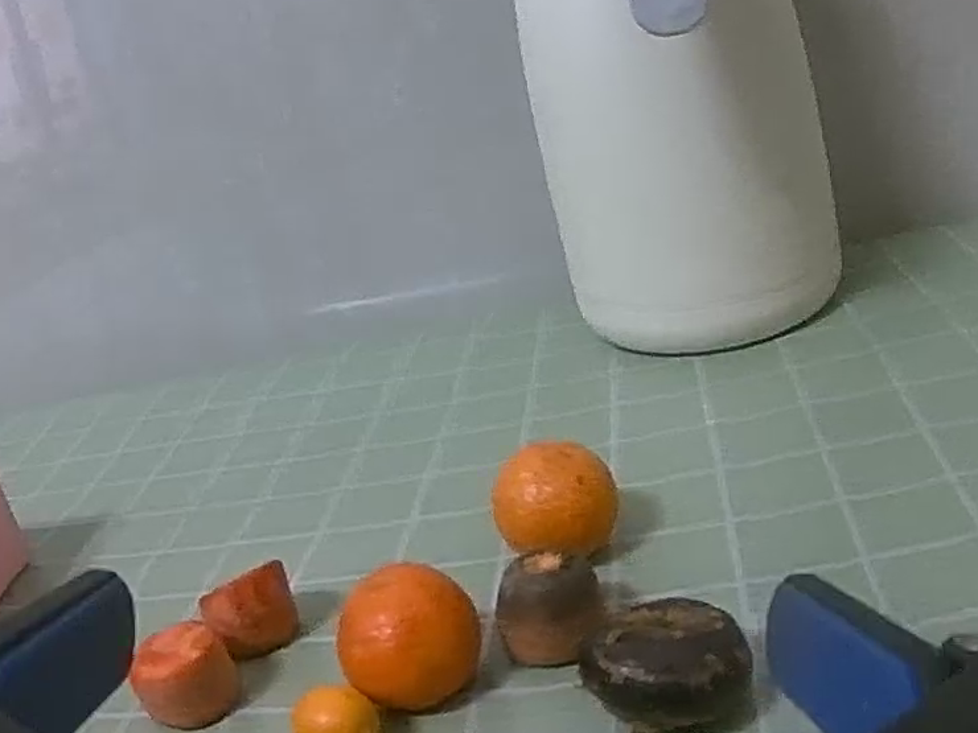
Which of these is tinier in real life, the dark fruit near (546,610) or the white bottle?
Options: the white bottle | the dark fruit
the dark fruit
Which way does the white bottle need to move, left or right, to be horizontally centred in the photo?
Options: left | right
left
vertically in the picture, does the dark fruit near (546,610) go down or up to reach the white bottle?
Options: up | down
up
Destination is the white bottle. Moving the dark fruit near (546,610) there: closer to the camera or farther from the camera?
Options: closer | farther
farther
